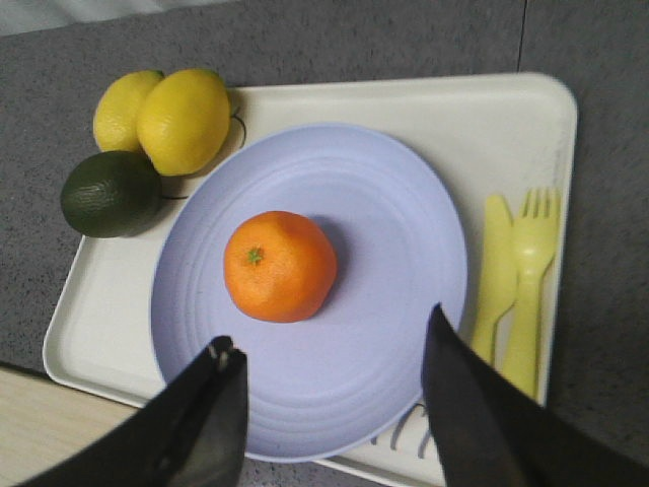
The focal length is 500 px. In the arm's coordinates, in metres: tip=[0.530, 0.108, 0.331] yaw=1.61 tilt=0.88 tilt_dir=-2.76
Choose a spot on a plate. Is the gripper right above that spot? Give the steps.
Plate: pixel (335, 375)
Where the gripper would land: (469, 430)
Error right in the picture ≈ -0.079 m
Error up in the picture ≈ 0.035 m
Picture right, in the arm's axes = (cos(yaw), sin(yaw)) = (cos(1.61), sin(1.61)) = (-0.039, 0.999)
Picture up, in the arm's axes = (-sin(yaw), cos(yaw)) = (-0.999, -0.039)
Move = error right * picture right + error up * picture up = -0.079 * (-0.039, 0.999) + 0.035 * (-0.999, -0.039) = (-0.032, -0.080) m
Goal = tip + move = (0.530, 0.108) + (-0.032, -0.080) = (0.498, 0.028) m
Distance to move = sqrt((-0.032)^2 + (-0.080)^2) = 0.086 m
Lined up (within 0.02 m)? 0.086 >= 0.02, so no
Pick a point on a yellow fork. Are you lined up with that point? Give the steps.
Yellow fork: pixel (537, 222)
Where the gripper would land: (469, 430)
Error right in the picture ≈ 0.058 m
Error up in the picture ≈ 0.112 m
Picture right, in the arm's axes = (cos(yaw), sin(yaw)) = (cos(1.61), sin(1.61)) = (-0.039, 0.999)
Picture up, in the arm's axes = (-sin(yaw), cos(yaw)) = (-0.999, -0.039)
Move = error right * picture right + error up * picture up = 0.058 * (-0.039, 0.999) + 0.112 * (-0.999, -0.039) = (-0.114, 0.054) m
Goal = tip + move = (0.530, 0.108) + (-0.114, 0.054) = (0.416, 0.162) m
Distance to move = sqrt((-0.114)^2 + 0.054^2) = 0.126 m
Lined up (within 0.02 m)? 0.126 >= 0.02, so no
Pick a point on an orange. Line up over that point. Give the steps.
Orange: pixel (280, 264)
Where the gripper would land: (469, 430)
Error right in the picture ≈ -0.085 m
Error up in the picture ≈ 0.088 m
Picture right, in the arm's axes = (cos(yaw), sin(yaw)) = (cos(1.61), sin(1.61)) = (-0.039, 0.999)
Picture up, in the arm's axes = (-sin(yaw), cos(yaw)) = (-0.999, -0.039)
Move = error right * picture right + error up * picture up = -0.085 * (-0.039, 0.999) + 0.088 * (-0.999, -0.039) = (-0.085, -0.088) m
Goal = tip + move = (0.530, 0.108) + (-0.085, -0.088) = (0.445, 0.020) m
Distance to move = sqrt((-0.085)^2 + (-0.088)^2) = 0.122 m
Lined up before moving (within 0.02 m)? 0.122 >= 0.02, so no
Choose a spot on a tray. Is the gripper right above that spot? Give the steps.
Tray: pixel (492, 132)
Where the gripper would land: (469, 430)
Error right in the picture ≈ 0.043 m
Error up in the picture ≈ 0.185 m
Picture right, in the arm's axes = (cos(yaw), sin(yaw)) = (cos(1.61), sin(1.61)) = (-0.039, 0.999)
Picture up, in the arm's axes = (-sin(yaw), cos(yaw)) = (-0.999, -0.039)
Move = error right * picture right + error up * picture up = 0.043 * (-0.039, 0.999) + 0.185 * (-0.999, -0.039) = (-0.186, 0.036) m
Goal = tip + move = (0.530, 0.108) + (-0.186, 0.036) = (0.344, 0.144) m
Distance to move = sqrt((-0.186)^2 + 0.036^2) = 0.189 m
Lined up (within 0.02 m)? 0.189 >= 0.02, so no
